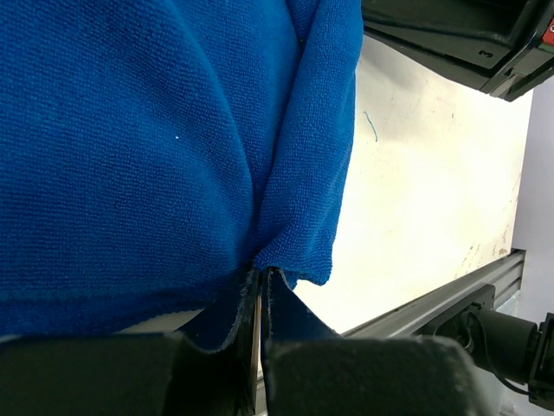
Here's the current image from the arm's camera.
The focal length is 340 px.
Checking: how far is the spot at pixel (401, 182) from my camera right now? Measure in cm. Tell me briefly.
Roughly 25.0 cm from the viewpoint.

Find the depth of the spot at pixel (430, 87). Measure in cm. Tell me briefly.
That's 26.5 cm.

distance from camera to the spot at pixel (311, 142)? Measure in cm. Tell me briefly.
Looks like 14.1 cm.

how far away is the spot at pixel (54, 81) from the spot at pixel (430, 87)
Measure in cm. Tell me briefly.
Looks like 25.8 cm.

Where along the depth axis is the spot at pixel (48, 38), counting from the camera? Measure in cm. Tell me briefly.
Roughly 8.6 cm.

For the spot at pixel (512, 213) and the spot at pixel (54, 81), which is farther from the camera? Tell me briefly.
The spot at pixel (512, 213), by depth.

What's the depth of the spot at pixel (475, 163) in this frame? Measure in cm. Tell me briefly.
Roughly 36.1 cm from the viewpoint.

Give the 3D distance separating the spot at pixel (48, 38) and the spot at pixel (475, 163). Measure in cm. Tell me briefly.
Straight line: 38.5 cm.

